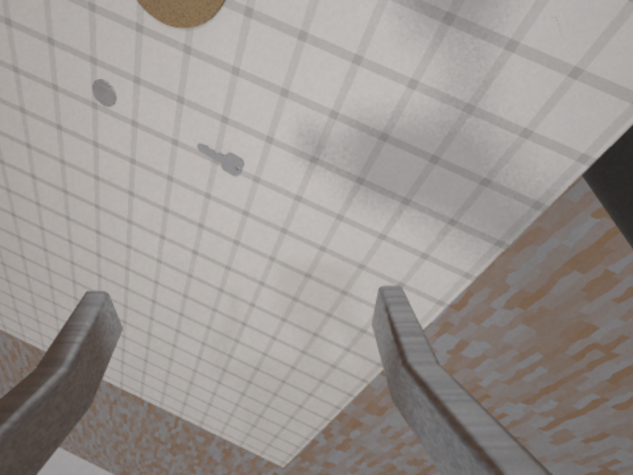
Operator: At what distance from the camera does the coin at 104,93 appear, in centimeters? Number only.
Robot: 31
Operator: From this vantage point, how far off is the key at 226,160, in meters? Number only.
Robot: 0.32
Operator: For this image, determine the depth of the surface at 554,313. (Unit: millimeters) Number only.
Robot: 1198
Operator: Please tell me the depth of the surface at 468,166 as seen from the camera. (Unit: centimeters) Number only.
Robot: 29
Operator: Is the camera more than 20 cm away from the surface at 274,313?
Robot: yes
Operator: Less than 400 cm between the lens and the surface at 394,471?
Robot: yes
